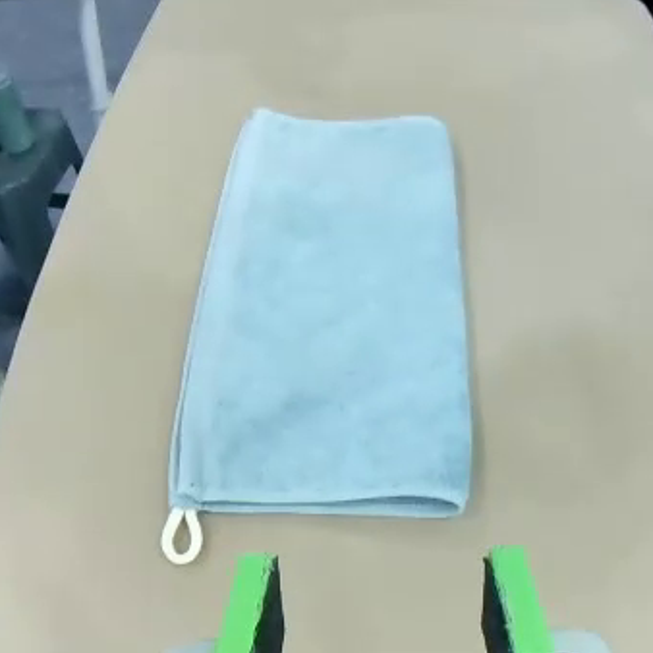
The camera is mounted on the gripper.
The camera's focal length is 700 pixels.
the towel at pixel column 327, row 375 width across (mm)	179
